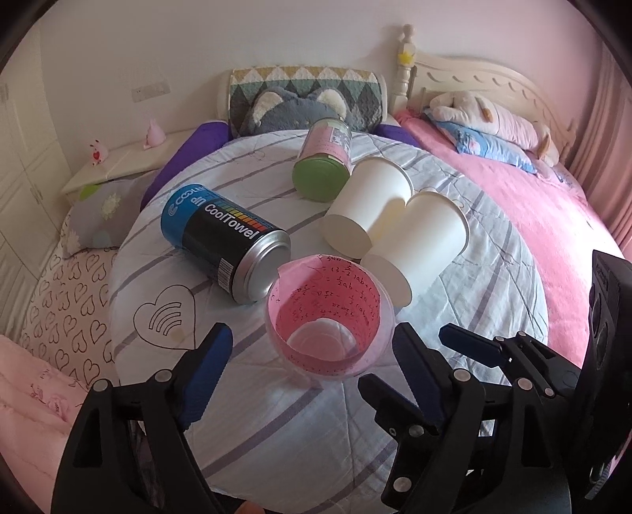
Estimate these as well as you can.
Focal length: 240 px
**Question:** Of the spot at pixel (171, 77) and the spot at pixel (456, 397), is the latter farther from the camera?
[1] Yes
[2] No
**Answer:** 2

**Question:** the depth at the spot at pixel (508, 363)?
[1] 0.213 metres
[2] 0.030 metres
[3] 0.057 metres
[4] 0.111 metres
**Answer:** 4

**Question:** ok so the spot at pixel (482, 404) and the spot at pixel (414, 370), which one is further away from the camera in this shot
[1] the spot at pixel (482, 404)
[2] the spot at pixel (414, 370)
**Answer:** 2

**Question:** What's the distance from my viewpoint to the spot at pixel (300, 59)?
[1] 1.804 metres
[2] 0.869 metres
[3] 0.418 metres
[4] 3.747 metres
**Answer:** 2

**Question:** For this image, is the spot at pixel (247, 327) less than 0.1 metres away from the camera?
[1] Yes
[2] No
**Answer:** 2

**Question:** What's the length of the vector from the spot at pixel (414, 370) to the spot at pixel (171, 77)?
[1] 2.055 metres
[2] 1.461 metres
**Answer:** 2

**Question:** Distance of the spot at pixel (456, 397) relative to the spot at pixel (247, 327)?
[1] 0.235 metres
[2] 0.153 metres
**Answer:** 2

